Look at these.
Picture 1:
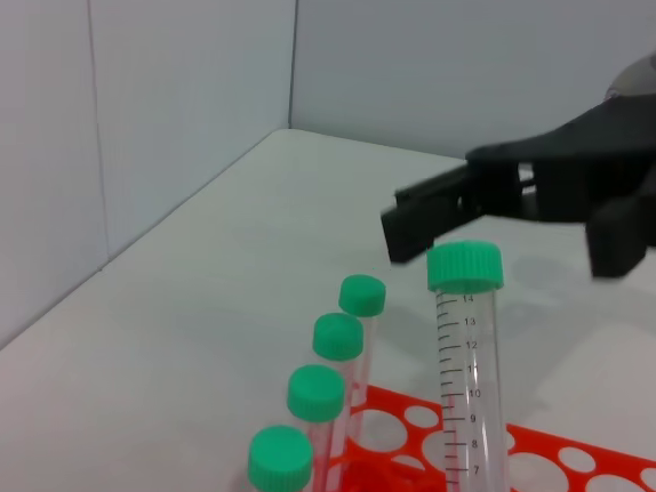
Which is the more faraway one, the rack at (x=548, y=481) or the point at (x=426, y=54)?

the point at (x=426, y=54)

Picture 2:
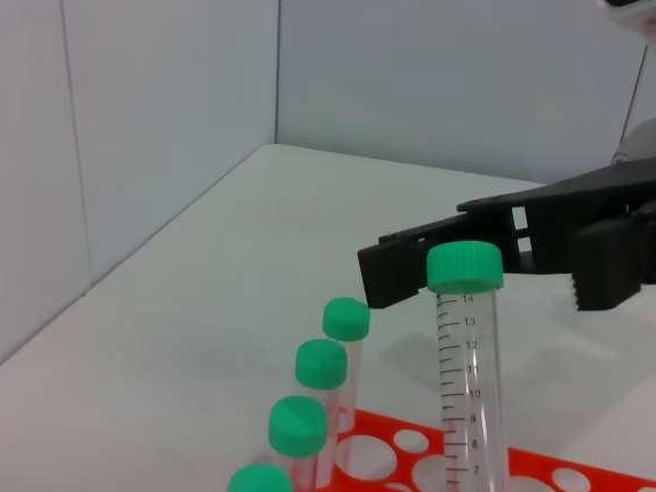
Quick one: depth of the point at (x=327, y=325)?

~12.0 inches

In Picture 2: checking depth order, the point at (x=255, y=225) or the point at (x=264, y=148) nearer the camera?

the point at (x=255, y=225)

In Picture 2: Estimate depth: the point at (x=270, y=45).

~30.0 inches

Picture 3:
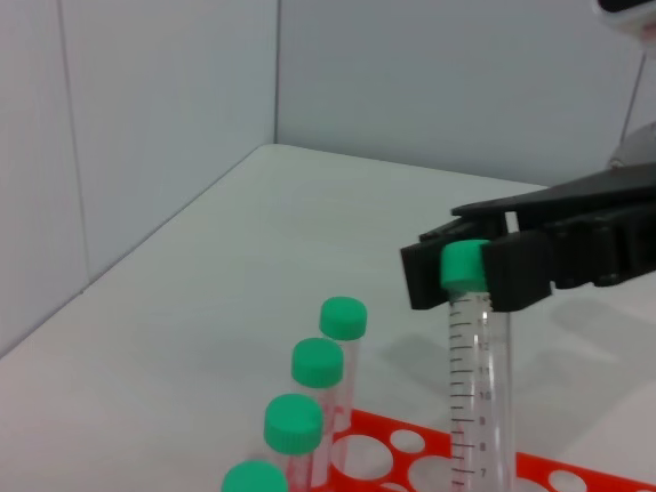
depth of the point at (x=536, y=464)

~12.7 inches

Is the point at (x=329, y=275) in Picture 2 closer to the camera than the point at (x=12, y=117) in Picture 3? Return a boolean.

false

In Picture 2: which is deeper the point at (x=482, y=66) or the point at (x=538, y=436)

the point at (x=482, y=66)

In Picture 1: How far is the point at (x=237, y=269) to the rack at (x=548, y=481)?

~10.9 inches

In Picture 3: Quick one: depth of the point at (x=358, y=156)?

~32.1 inches

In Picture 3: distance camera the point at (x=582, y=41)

~27.6 inches

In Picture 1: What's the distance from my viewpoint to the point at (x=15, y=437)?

~14.4 inches

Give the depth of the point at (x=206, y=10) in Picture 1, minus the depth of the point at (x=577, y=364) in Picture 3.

3.7 inches

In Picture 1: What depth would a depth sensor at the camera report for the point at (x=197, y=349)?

~17.5 inches

